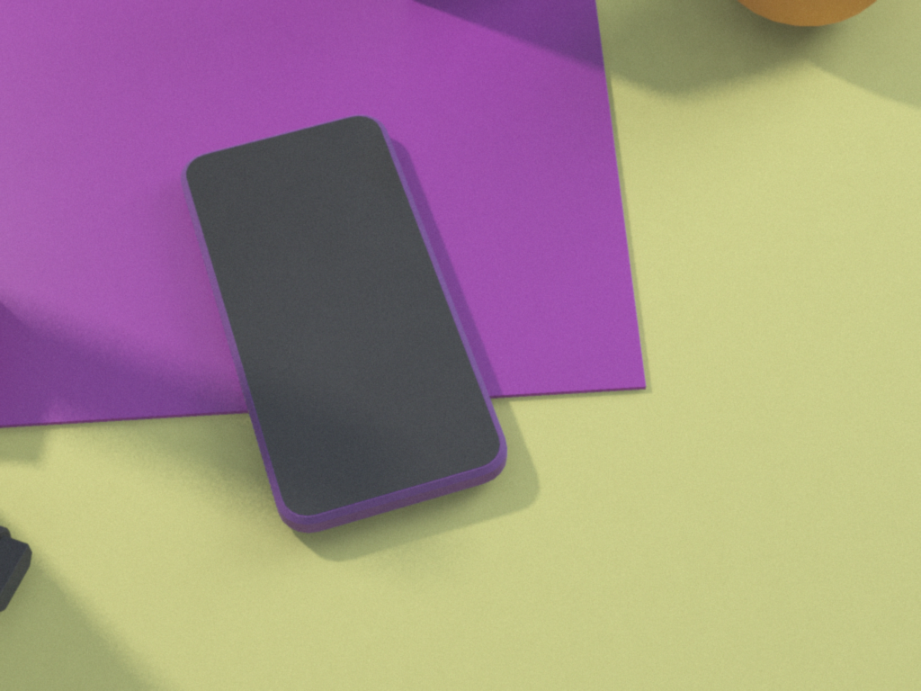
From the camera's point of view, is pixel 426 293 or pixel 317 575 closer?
pixel 317 575

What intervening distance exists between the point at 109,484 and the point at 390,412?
0.276ft

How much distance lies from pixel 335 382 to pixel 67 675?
112 mm

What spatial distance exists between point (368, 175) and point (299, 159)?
0.023 metres

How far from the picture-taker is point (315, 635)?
1.657 feet

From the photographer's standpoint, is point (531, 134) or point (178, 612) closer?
point (178, 612)

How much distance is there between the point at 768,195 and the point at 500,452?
5.17 inches

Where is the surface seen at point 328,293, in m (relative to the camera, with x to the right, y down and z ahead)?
(-0.040, -0.016, 0.556)

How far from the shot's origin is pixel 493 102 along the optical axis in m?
0.608

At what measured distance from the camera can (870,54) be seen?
61.7 centimetres

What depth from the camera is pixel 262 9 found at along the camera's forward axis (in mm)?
634

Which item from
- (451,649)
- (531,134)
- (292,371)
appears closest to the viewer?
(451,649)

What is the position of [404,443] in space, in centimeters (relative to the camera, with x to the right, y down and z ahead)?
(-1.6, 2.8, 52.7)

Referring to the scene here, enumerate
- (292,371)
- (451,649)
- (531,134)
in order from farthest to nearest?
(531,134), (292,371), (451,649)

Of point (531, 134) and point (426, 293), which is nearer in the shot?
point (426, 293)

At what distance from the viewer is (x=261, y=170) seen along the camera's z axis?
0.584m

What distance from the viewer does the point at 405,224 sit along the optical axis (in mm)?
570

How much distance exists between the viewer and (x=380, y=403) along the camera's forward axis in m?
0.534

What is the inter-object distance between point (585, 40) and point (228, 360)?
169 millimetres

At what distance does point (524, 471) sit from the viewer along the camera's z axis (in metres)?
0.532

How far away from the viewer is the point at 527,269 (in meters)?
0.570

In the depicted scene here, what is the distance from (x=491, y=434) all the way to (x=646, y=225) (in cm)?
9.6

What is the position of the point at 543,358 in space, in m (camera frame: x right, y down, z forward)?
(0.025, 0.004, 0.551)
